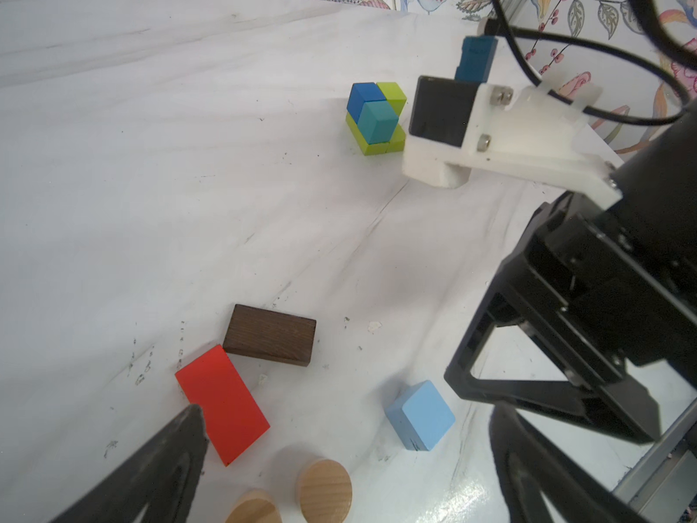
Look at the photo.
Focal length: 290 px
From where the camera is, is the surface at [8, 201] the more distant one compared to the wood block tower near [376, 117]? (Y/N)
N
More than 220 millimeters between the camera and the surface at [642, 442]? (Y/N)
N
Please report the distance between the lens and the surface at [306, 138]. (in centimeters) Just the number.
33.0
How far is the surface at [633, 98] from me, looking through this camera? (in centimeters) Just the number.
55.2
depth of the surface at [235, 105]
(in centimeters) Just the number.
32.4
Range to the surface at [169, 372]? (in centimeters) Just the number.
19.5
